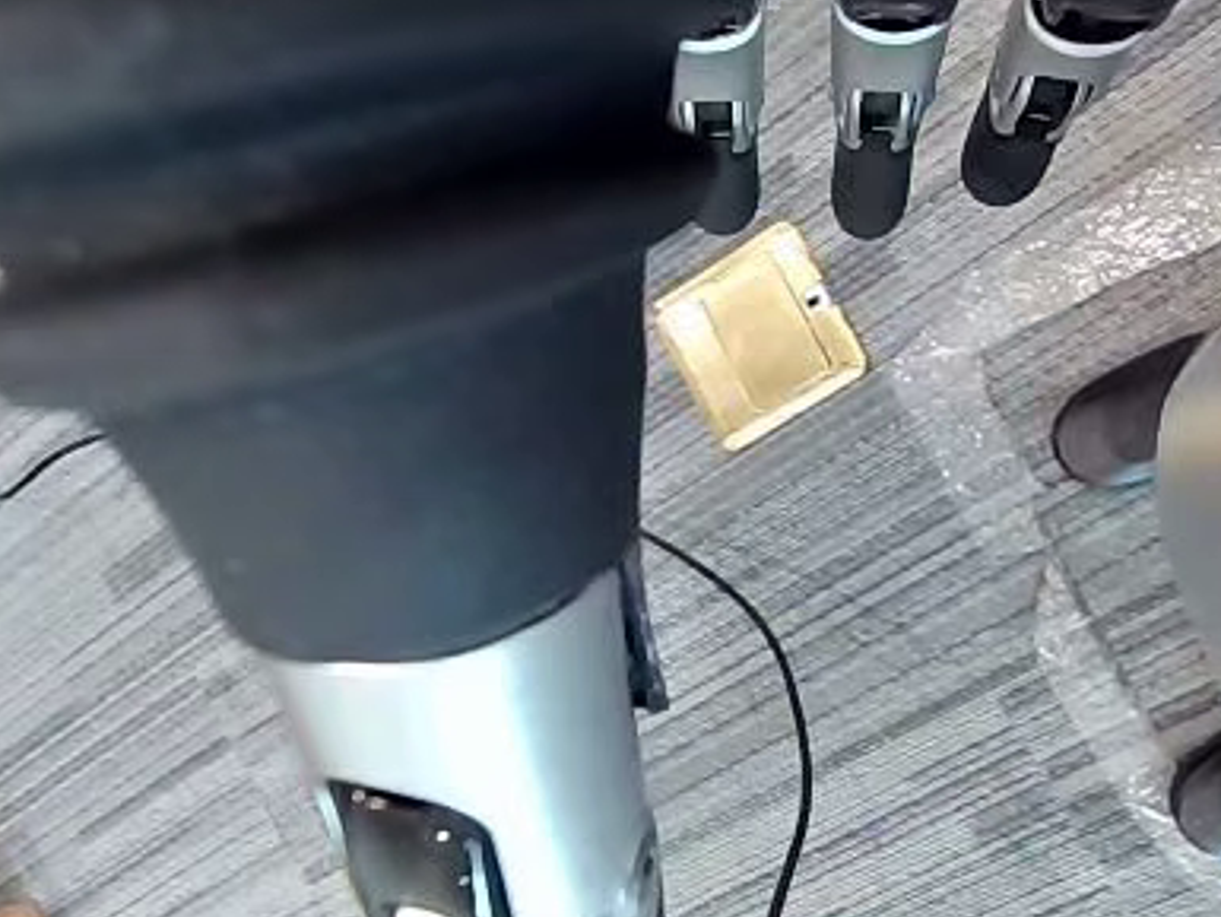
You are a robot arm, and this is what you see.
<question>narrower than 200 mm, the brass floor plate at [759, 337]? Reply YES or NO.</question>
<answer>YES</answer>
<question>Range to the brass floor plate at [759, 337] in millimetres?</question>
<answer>628</answer>
